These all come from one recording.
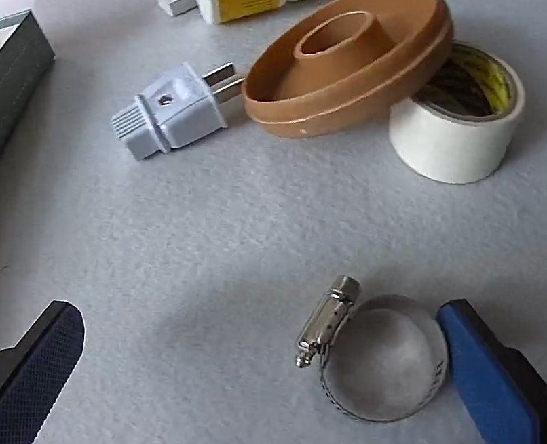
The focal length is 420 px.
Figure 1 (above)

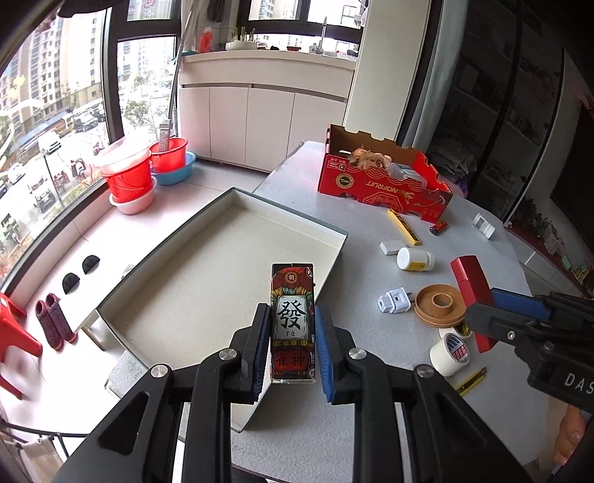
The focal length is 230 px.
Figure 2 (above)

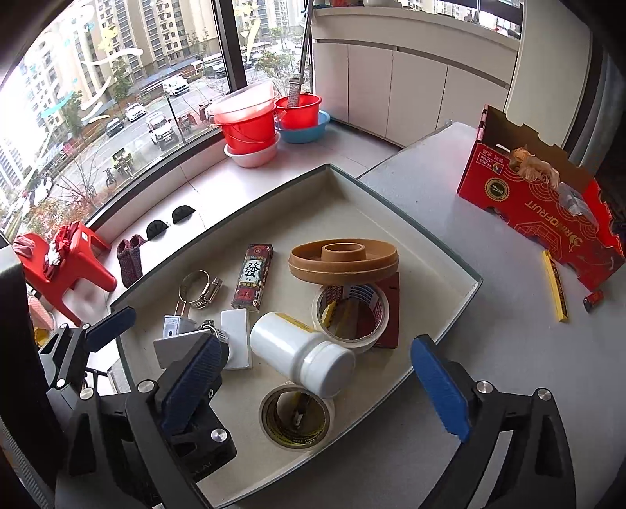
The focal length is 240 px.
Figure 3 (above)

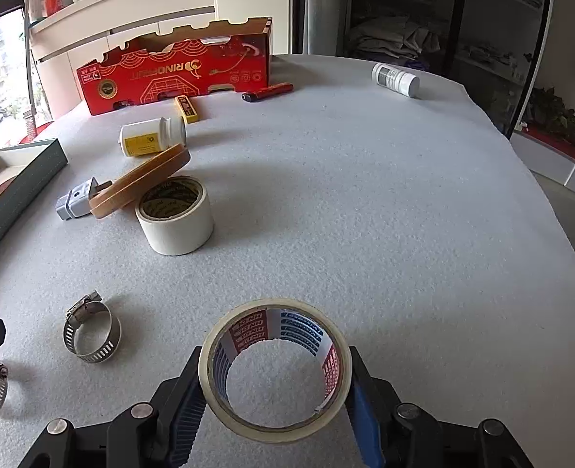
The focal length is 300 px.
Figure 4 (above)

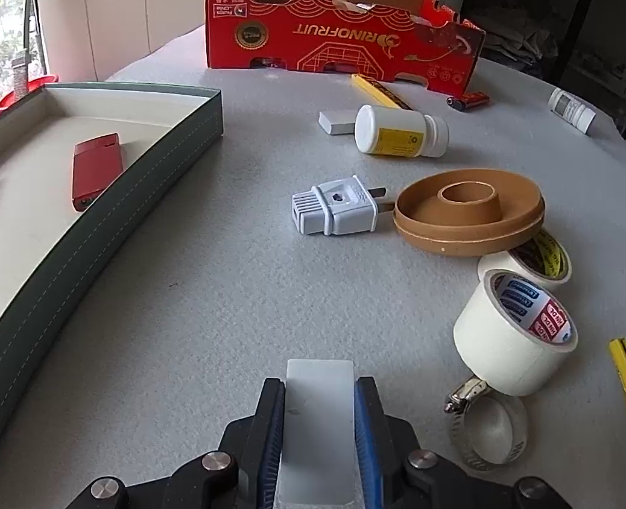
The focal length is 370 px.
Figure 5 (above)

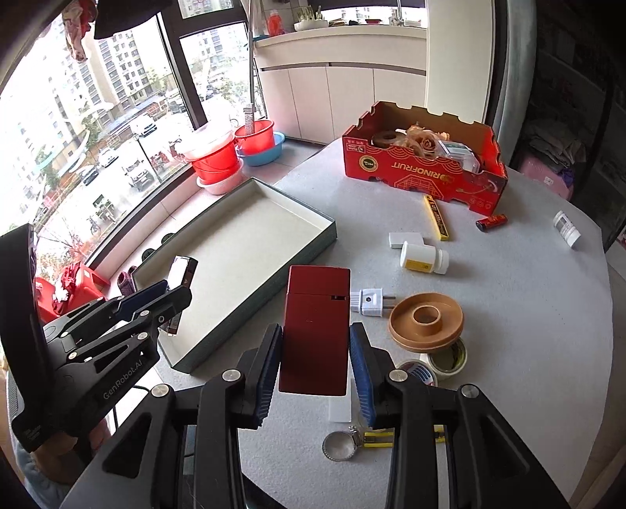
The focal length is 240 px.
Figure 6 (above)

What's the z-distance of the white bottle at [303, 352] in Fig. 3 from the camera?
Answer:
It's 13 cm away.
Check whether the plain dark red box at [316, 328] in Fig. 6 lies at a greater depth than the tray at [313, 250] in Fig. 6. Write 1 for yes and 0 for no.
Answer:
0
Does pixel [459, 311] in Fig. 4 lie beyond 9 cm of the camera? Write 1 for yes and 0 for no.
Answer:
1
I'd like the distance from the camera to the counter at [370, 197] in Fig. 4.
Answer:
Roughly 23 cm.
